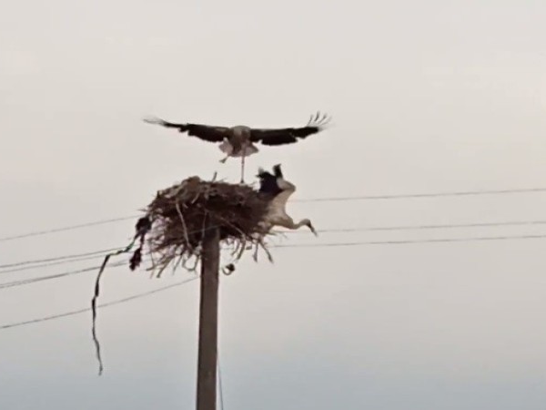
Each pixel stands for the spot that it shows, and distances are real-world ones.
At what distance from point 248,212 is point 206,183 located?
1.18 ft

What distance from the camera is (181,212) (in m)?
9.49

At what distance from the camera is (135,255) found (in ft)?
31.1

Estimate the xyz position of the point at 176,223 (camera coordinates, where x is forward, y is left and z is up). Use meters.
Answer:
(9.49, 0.66, -0.13)

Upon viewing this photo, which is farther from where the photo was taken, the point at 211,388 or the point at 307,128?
the point at 307,128

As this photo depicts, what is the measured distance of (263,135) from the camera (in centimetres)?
1043

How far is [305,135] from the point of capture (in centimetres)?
1079

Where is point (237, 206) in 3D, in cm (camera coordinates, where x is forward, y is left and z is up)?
(953, 25, -1)

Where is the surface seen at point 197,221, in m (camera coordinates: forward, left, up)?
(9.49, 0.52, -0.12)

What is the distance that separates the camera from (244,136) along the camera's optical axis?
10235mm

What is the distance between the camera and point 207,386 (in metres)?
9.08

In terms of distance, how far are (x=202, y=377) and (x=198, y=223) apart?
107cm

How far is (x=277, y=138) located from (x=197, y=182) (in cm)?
117

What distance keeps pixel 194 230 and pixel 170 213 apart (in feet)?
0.75

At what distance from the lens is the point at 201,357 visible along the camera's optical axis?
919 cm

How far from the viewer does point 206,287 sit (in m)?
9.24

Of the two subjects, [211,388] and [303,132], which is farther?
[303,132]

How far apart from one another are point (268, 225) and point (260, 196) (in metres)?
0.22

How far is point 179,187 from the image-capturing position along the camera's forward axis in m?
9.61

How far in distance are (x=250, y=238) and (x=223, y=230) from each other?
0.21m
